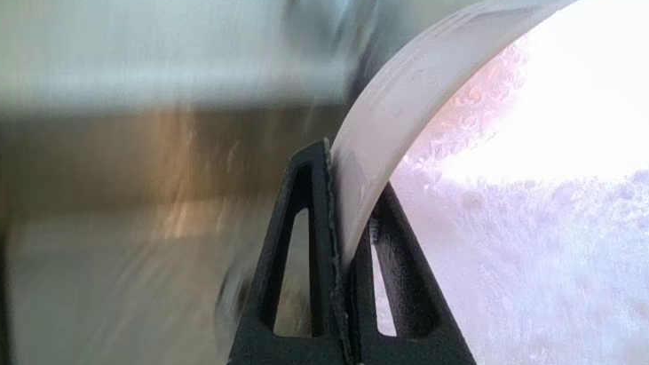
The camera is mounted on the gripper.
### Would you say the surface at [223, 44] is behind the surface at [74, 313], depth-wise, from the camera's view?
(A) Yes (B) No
(B)

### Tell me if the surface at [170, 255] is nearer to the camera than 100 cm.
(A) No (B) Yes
(B)

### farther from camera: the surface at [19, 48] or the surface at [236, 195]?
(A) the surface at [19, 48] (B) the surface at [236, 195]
(B)

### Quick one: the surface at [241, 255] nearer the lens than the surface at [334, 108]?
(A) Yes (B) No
(B)

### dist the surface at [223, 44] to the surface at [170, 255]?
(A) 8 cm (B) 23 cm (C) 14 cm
(B)

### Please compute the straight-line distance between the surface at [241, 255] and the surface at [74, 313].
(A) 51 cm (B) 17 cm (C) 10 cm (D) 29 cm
(B)

